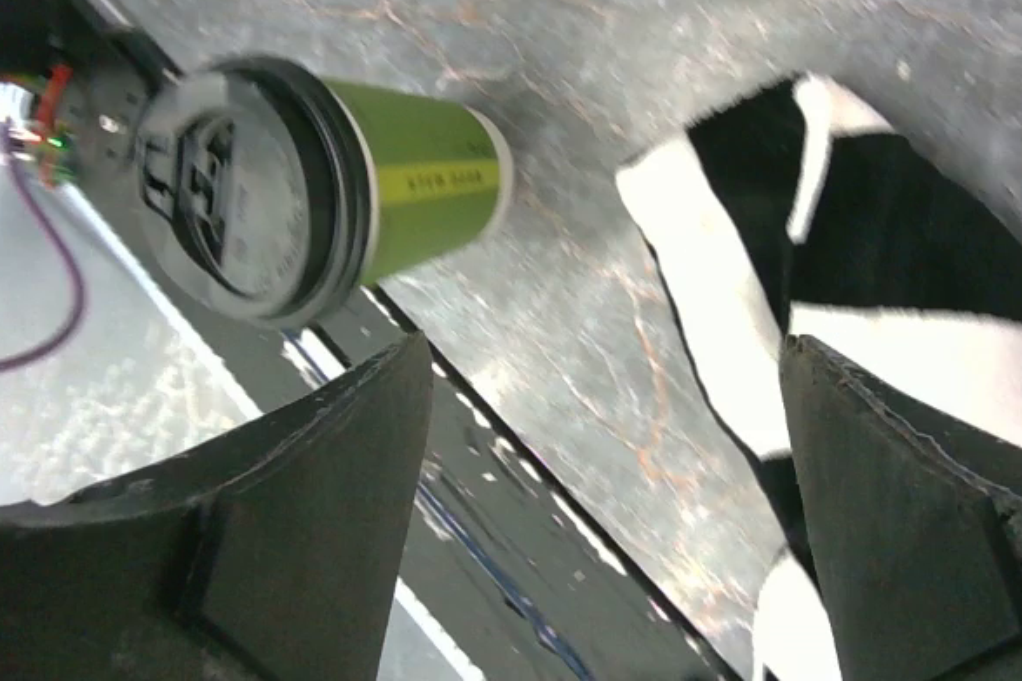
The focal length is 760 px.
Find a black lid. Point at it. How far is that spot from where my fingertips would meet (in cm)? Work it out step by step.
Where the fingertips would meet: pixel (604, 350), depth ≈ 15.0 cm
Black lid: pixel (255, 175), depth ≈ 23.0 cm
Ahead = object depth - fingertip depth = 23.0 - 15.0 = 8.0 cm
Right of the fingertips ≈ -10.8 cm
Down from the fingertips ≈ -4.4 cm
Distance = √(ahead² + right² + down²) = √(8.0² + (-10.8)² + (-4.4)²) = 14.1 cm
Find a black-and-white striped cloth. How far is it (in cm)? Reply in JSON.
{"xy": [819, 237], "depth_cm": 23.4}
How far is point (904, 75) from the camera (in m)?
0.251
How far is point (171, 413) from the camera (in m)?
0.464
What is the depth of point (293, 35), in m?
0.371
